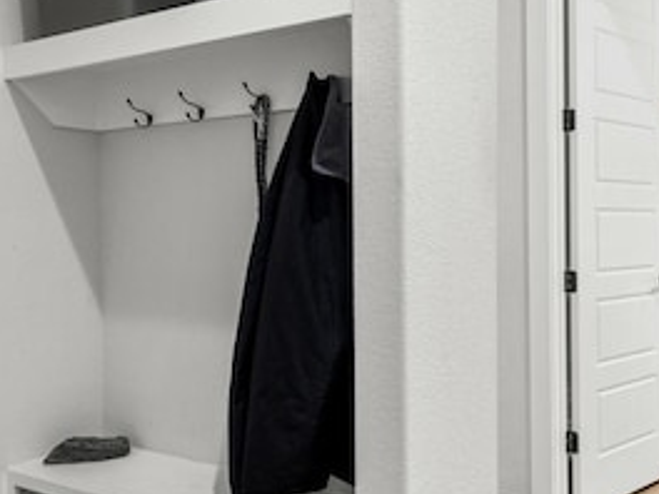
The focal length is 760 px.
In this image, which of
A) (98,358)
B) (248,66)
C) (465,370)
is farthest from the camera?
(98,358)

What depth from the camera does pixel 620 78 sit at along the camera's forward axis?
280 cm

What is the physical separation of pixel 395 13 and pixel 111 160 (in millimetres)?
1229

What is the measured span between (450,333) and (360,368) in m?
0.19

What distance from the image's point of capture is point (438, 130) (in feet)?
4.59

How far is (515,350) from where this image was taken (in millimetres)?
2679

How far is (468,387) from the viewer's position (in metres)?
1.49

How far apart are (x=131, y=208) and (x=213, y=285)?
370 millimetres

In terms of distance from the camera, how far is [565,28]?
2602 mm

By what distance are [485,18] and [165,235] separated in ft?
3.51

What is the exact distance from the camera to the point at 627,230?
2844 mm

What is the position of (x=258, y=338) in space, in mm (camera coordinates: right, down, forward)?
(-131, 184, 1590)

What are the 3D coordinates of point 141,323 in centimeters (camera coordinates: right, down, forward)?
(-50, 21, 222)

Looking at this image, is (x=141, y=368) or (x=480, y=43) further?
(x=141, y=368)

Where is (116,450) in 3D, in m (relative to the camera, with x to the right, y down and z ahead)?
(-0.54, 0.53, 2.14)

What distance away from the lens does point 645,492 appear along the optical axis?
296 centimetres

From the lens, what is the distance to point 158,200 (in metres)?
2.17

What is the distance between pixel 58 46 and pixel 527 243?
1.59 metres

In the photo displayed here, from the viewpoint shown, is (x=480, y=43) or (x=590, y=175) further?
(x=590, y=175)

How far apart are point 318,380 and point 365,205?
39 centimetres

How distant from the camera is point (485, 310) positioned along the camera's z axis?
1552 millimetres

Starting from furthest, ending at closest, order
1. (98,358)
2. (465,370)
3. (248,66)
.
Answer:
(98,358) → (248,66) → (465,370)

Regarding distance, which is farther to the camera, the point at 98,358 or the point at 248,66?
the point at 98,358
